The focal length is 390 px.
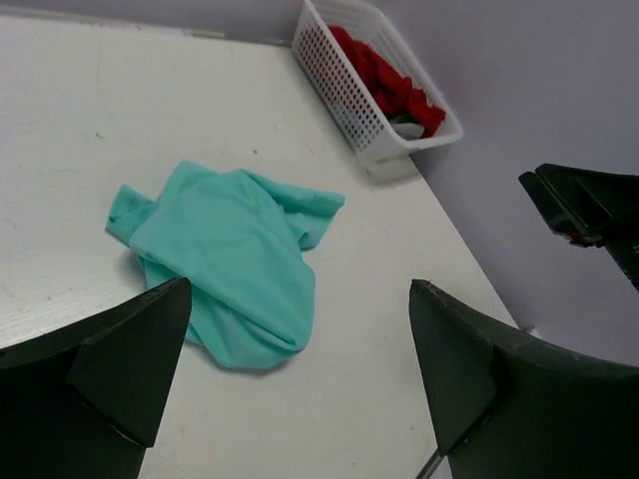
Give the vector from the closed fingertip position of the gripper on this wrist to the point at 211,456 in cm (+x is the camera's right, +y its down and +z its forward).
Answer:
(-8.8, 18.0, 20.9)

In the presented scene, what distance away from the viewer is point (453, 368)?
0.333ft

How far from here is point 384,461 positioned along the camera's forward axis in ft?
1.514

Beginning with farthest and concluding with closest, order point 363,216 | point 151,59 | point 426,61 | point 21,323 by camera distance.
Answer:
point 426,61, point 363,216, point 151,59, point 21,323

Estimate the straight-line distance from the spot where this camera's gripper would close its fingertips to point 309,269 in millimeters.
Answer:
290

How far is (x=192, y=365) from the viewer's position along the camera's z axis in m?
0.386

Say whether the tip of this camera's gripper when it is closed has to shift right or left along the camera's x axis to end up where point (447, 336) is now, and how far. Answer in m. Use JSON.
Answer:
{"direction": "right", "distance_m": 0.042}

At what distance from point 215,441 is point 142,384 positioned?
0.300 meters

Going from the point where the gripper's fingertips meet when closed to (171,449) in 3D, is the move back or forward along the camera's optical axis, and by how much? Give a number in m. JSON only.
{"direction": "forward", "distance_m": 0.194}

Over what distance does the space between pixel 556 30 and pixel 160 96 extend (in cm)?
64.9

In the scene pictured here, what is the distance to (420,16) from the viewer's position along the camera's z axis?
0.791 metres

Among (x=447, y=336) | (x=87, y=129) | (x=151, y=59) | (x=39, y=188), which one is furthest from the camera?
(x=151, y=59)

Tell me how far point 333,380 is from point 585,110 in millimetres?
614

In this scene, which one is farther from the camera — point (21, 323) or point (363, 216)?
point (363, 216)

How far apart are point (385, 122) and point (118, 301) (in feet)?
1.503

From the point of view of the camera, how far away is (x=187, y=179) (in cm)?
45.7

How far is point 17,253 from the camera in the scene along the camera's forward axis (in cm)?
34.4

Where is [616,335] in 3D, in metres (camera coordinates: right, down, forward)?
(0.564, 0.171, 0.717)

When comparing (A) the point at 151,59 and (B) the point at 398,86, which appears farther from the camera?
(B) the point at 398,86

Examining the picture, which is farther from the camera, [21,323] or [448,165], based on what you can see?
[448,165]

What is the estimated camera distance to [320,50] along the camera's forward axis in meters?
0.666

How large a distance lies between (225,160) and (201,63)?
18.1cm

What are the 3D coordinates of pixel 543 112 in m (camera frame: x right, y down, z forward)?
(0.415, -0.235, 0.696)

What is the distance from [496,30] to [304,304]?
0.640 metres

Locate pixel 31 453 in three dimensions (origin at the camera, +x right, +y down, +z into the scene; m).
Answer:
(-0.051, 0.038, 0.070)

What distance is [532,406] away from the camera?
65 millimetres

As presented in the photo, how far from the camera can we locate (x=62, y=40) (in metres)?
0.474
